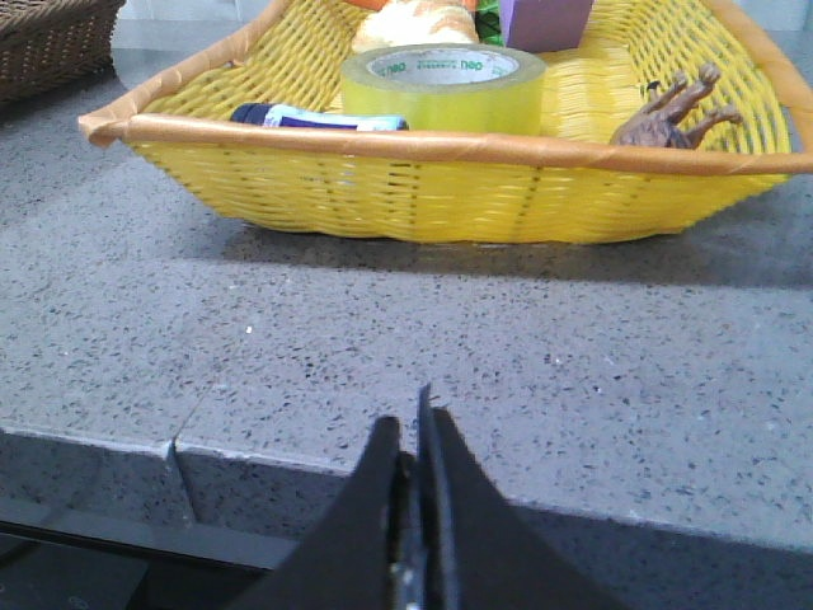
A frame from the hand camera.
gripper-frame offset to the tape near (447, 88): 0.7 inches to the right, 2.2 inches up, 8.6 inches forward
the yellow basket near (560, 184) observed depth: 9.5 inches
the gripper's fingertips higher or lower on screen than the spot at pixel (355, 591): higher
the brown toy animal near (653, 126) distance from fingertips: 8.6 inches
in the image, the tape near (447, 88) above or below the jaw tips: above
